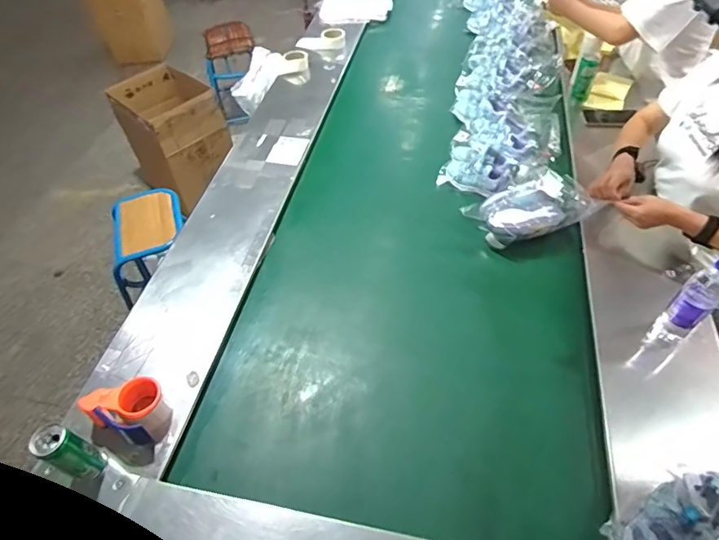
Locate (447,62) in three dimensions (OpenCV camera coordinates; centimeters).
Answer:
(34.4, -81.4, 184.0)

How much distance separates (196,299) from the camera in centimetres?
109.8

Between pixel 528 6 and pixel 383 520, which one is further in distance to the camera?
pixel 528 6

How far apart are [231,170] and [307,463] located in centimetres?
91.1

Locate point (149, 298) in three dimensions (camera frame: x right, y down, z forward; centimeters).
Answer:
(-49.9, 6.7, 111.6)

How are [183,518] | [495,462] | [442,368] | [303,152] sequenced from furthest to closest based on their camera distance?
[303,152], [442,368], [495,462], [183,518]

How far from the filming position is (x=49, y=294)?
2001mm

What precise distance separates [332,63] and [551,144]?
3.025 feet

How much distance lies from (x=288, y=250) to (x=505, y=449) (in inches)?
27.19

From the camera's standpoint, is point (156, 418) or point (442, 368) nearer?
point (156, 418)

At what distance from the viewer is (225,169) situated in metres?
1.44

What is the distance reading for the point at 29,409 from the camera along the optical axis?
166.8cm

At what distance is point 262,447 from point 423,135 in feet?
3.53

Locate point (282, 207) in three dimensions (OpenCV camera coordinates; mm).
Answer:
(-217, -175, 1320)

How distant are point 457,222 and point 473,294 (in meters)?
0.23

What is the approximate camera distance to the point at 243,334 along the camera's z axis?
1.05m

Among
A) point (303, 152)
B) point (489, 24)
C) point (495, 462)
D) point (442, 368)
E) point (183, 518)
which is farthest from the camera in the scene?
point (489, 24)

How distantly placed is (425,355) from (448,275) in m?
0.24

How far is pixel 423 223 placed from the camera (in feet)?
4.21

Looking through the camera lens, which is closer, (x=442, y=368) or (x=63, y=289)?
(x=442, y=368)

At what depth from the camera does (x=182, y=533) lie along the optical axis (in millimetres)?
786

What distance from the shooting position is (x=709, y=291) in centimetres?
86.4

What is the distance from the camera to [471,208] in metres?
1.29
